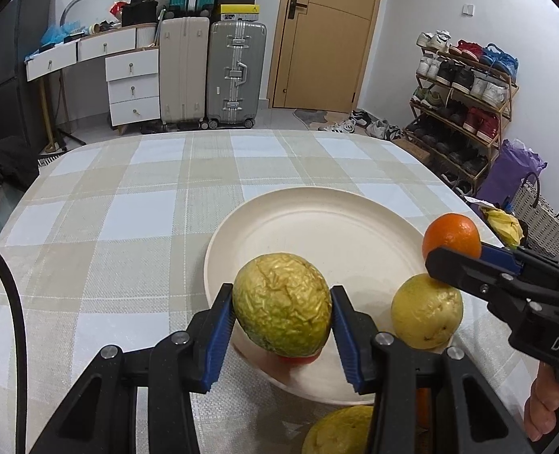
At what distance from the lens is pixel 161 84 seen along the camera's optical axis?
1.512 meters

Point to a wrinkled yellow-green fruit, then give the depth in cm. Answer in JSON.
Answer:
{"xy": [282, 304], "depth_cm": 9.1}

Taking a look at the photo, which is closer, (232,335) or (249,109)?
(232,335)

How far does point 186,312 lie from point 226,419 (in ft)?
0.301

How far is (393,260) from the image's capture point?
0.816 ft

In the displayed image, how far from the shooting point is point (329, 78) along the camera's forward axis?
2614mm

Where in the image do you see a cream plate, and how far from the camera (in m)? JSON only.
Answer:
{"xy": [308, 232], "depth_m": 0.265}

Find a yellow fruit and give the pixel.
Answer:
(334, 443)

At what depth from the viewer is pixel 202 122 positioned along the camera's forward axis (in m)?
1.853

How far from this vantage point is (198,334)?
76mm

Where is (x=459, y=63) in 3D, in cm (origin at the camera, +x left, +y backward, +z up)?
(-145.3, -127.0, 132.4)

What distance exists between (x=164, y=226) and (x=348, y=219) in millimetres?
210

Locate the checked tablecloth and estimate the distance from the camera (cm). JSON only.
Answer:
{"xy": [128, 215], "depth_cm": 25.5}

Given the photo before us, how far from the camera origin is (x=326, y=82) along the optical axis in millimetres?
2650

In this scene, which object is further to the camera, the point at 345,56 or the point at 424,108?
the point at 345,56

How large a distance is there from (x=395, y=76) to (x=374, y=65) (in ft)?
1.458

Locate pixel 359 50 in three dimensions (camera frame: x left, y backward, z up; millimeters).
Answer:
(-993, -2400, 2203)

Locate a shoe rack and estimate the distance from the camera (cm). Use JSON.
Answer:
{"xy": [462, 94], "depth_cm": 124.2}

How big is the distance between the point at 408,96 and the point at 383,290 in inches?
108.08

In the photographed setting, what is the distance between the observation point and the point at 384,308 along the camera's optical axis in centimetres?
20.5

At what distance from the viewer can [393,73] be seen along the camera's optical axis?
7.445 feet

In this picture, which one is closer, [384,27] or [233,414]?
[233,414]
